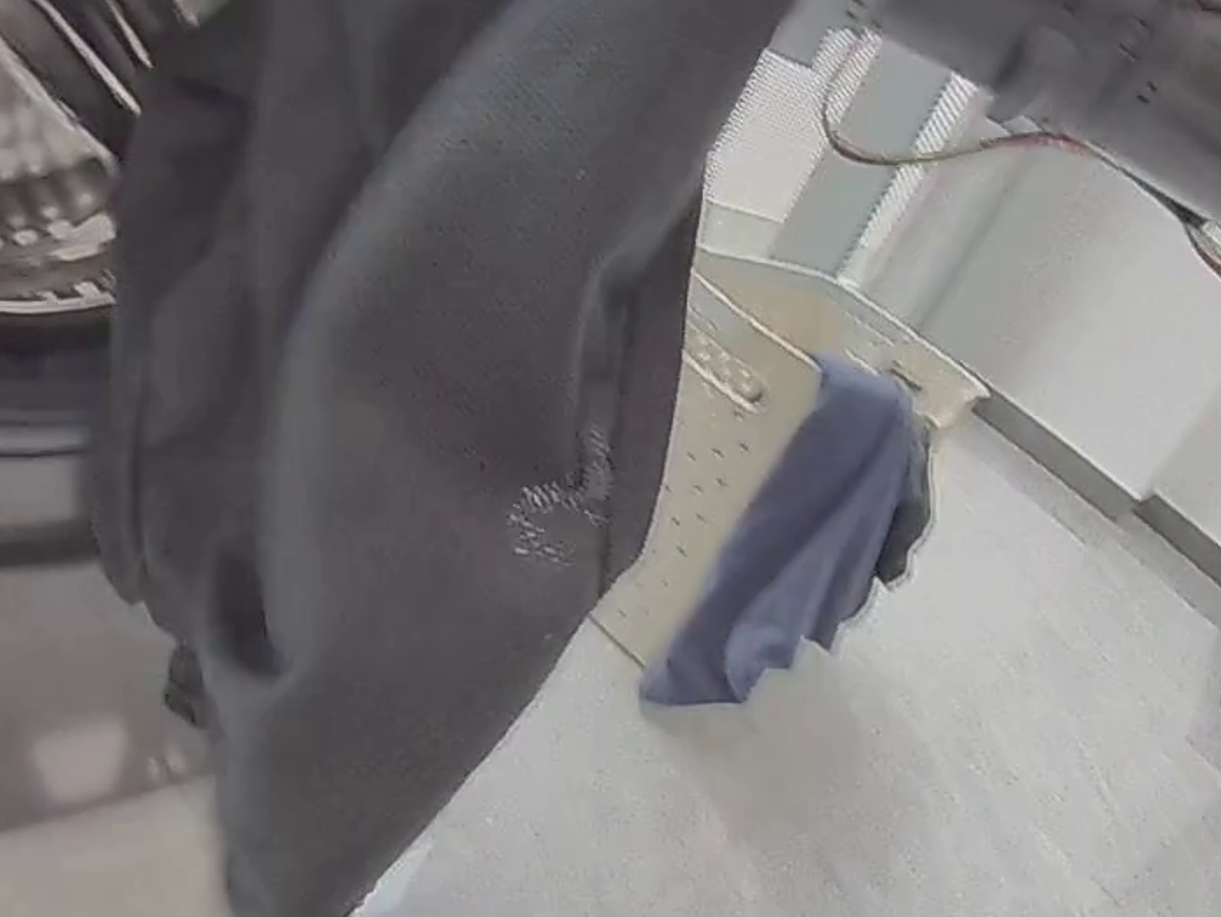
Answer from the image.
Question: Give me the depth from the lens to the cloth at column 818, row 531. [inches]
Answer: 28.2 in

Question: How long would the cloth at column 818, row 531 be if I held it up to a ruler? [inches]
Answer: 11.6 in

